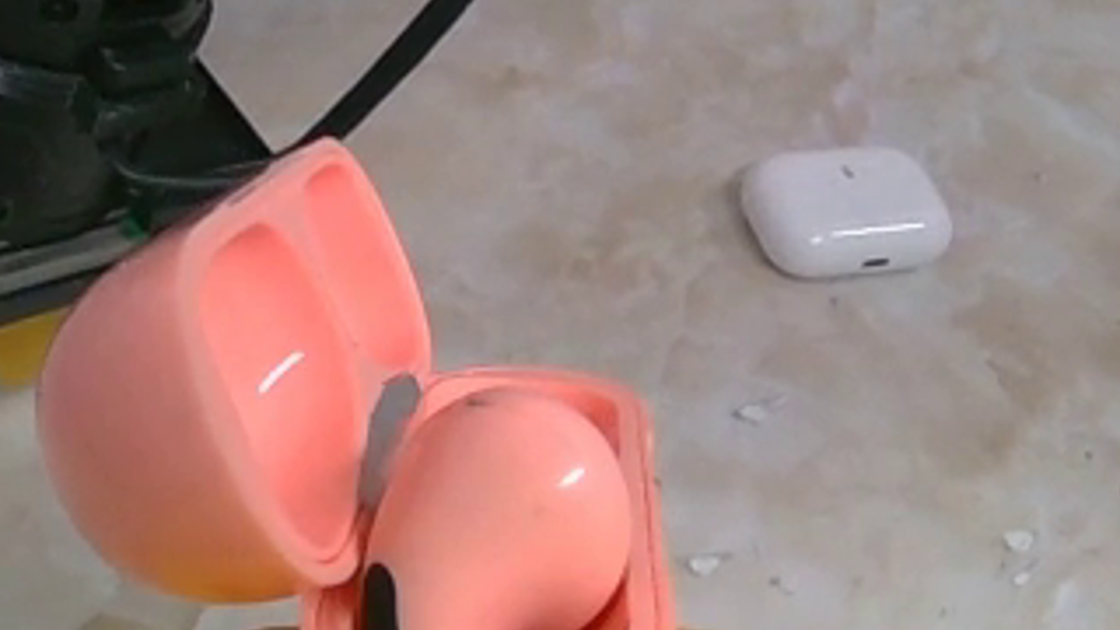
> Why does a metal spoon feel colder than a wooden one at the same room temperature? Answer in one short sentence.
Metal conducts heat away from your hand faster than wood does.
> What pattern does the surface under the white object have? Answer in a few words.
Mottled beige and grey marbling
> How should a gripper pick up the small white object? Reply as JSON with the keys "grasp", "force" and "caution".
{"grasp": "close on two opposite sides", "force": "gentle but firm", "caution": "the glossy surface may be slippery"}
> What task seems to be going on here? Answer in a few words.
Handling earbud charging cases
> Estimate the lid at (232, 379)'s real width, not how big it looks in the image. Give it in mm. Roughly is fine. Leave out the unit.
27
